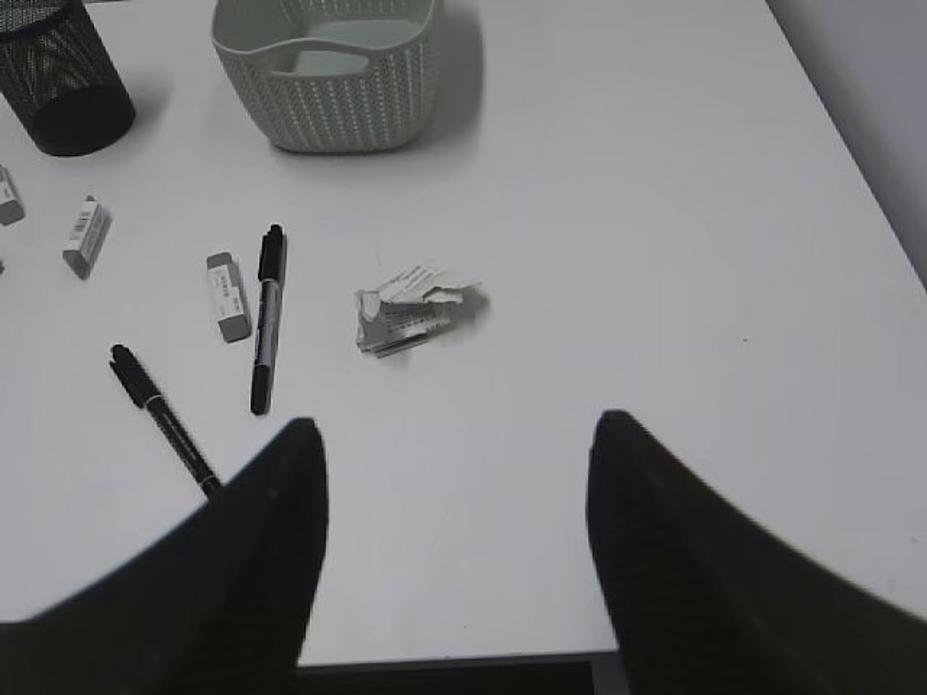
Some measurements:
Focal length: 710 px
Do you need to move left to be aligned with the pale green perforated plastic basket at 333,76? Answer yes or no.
Yes.
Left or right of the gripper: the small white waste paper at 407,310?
Left.
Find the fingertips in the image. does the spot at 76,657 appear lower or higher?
Lower.
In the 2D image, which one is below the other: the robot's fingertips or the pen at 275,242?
The robot's fingertips.
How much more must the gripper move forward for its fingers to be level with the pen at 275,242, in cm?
33.9 cm.
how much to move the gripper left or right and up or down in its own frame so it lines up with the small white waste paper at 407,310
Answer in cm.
Left: 2.5 cm, down: 9.1 cm.
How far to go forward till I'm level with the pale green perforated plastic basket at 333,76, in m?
0.376 m.
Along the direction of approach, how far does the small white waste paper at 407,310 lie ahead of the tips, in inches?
10.8 in.
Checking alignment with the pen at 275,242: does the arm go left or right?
Left.
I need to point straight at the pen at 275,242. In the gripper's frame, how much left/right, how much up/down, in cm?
Left: 11.1 cm, down: 7.0 cm.
